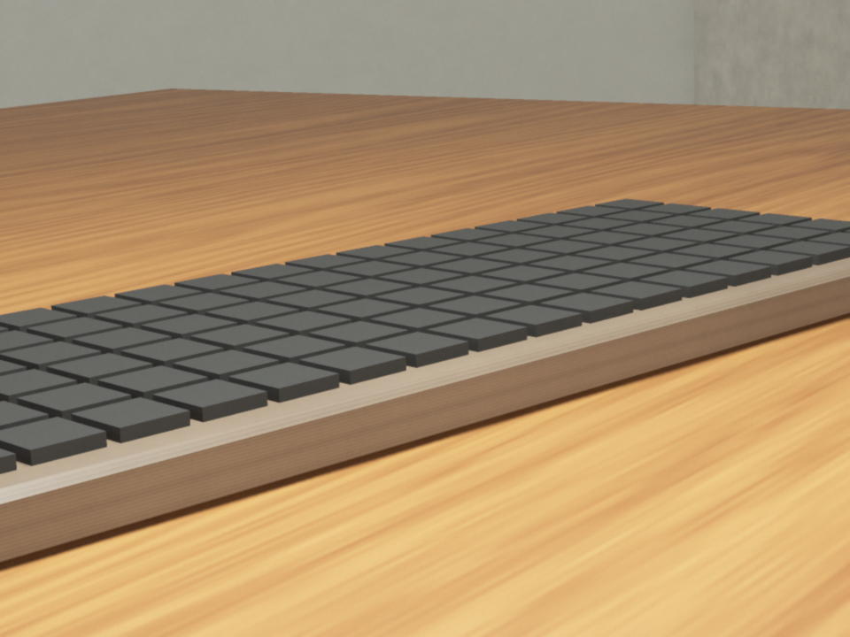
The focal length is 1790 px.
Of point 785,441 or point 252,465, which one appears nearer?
point 252,465

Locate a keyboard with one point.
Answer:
[376,354]

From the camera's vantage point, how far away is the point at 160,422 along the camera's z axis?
1.099ft

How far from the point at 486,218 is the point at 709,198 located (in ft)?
0.319

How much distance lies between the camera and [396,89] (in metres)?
4.208

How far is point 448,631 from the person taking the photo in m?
0.272

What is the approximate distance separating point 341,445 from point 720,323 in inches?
4.94

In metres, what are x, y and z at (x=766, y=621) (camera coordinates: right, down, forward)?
(0.052, 0.046, 0.272)

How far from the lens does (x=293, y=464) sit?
0.347m

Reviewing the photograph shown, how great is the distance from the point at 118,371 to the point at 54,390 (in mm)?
18

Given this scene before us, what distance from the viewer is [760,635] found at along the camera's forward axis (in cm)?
26.6

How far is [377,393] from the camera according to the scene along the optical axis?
1.189ft

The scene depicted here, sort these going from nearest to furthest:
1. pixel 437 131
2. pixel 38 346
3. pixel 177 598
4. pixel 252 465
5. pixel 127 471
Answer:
pixel 177 598, pixel 127 471, pixel 252 465, pixel 38 346, pixel 437 131

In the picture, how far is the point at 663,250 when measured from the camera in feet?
1.633

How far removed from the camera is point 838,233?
517 millimetres

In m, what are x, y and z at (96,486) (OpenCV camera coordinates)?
(-0.058, 0.030, 0.315)

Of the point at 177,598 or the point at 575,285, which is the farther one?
the point at 575,285

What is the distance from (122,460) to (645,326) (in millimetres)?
148
